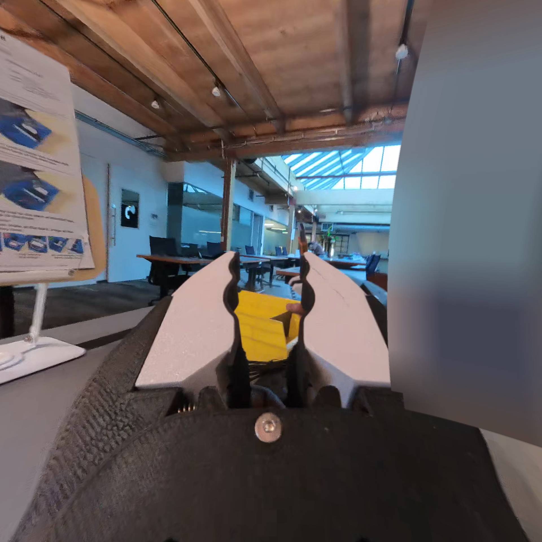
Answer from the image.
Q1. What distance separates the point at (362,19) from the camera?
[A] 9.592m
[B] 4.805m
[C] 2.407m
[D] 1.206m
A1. [C]

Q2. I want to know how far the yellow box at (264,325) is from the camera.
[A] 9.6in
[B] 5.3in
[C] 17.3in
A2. [C]

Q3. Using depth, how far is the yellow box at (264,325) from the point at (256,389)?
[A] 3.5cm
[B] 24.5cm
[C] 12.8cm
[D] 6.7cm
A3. [C]

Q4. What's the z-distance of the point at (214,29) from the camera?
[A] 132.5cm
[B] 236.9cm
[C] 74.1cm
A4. [B]

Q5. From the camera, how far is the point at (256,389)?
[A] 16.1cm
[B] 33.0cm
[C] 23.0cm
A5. [B]

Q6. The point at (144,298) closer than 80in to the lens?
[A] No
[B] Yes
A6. [A]

